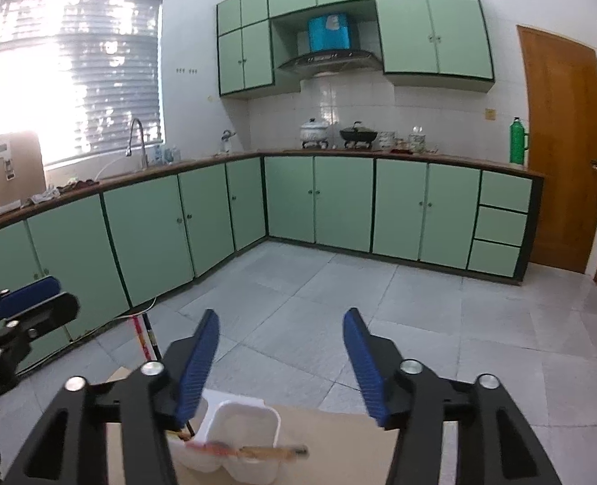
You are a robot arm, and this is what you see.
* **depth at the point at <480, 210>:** 1.50 m
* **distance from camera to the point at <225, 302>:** 1.56 m
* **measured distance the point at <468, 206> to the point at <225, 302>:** 1.63 m
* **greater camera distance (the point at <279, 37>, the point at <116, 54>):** the point at <279, 37>
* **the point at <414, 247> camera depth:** 1.83 m
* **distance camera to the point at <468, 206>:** 1.54 m
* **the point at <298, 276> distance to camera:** 1.83 m
